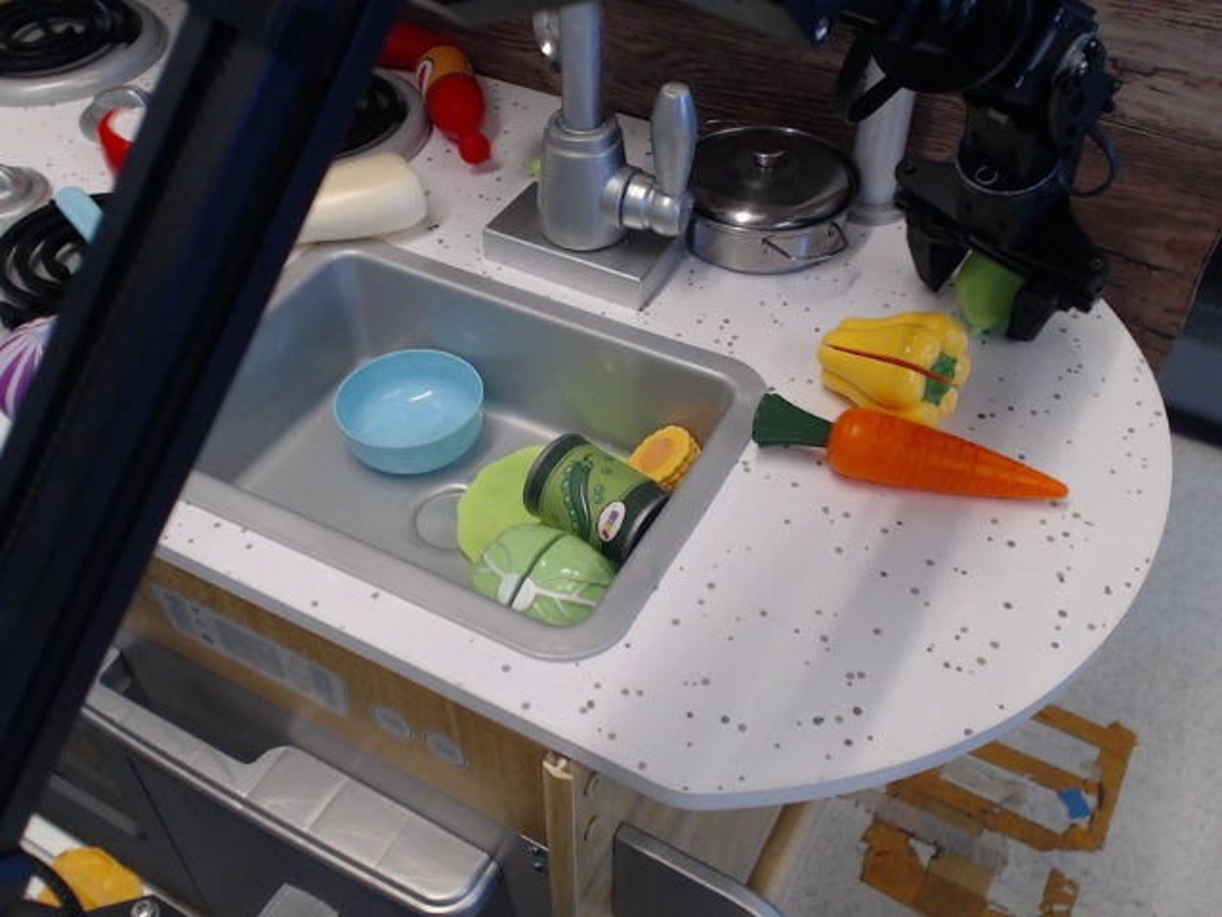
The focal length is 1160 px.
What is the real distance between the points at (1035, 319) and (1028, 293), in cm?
1.7
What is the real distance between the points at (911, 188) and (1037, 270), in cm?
6.6
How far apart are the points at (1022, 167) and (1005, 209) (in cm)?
3.0
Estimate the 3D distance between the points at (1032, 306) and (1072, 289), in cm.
1.8
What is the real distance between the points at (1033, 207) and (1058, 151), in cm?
4.0
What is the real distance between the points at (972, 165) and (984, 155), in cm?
0.6
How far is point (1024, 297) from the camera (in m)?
0.505
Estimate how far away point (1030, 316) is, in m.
0.514
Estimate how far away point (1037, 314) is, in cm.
50.8
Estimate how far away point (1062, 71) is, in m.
0.390
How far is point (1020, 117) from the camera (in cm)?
42.4
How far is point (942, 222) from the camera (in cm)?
52.5
